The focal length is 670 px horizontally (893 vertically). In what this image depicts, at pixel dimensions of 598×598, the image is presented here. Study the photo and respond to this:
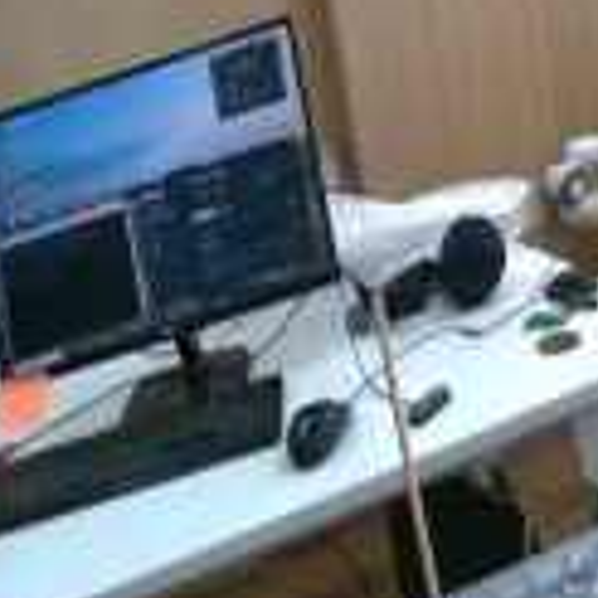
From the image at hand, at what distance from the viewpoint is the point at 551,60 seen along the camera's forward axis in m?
2.769

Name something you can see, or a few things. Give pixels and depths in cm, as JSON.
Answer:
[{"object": "lit monitor", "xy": [153, 196], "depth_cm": 106.0}, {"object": "mouse", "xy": [318, 435], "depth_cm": 79.7}, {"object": "black keyboard", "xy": [119, 459], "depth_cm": 93.5}]

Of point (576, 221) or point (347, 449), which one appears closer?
point (347, 449)

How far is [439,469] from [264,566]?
145.8cm

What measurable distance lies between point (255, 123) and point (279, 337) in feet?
1.017

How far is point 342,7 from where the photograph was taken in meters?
2.503

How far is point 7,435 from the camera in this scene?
1.194 metres

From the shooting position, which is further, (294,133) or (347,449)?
(294,133)

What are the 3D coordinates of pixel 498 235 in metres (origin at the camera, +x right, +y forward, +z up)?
(0.318, 1.048, 0.076)

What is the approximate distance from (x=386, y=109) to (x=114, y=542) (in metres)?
2.024

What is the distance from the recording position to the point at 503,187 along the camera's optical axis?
1.226 m

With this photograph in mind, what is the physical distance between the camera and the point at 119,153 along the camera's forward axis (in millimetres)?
1058

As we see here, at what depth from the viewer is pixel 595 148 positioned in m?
2.591

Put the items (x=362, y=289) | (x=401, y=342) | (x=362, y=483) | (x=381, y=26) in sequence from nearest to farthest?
(x=362, y=483) → (x=401, y=342) → (x=362, y=289) → (x=381, y=26)

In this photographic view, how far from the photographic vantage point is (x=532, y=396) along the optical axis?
77.0cm

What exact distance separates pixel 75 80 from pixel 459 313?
2082 mm

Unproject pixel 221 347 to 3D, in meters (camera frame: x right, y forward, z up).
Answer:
(-0.140, 1.233, -0.064)

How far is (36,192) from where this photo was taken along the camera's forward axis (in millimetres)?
1067
